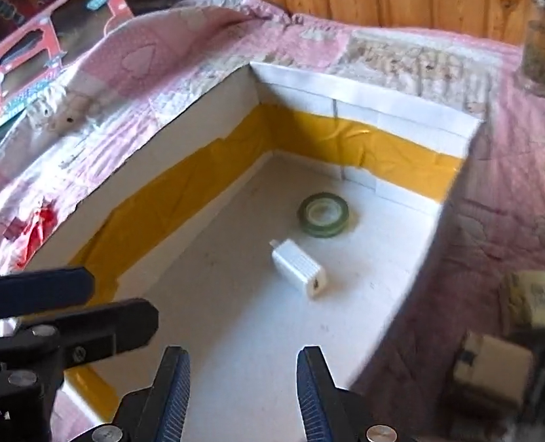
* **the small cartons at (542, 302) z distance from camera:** 0.26 m
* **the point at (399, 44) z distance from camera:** 0.57 m
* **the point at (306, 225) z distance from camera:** 0.37 m
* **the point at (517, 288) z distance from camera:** 0.27 m
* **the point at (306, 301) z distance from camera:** 0.33 m
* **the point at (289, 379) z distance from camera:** 0.29 m
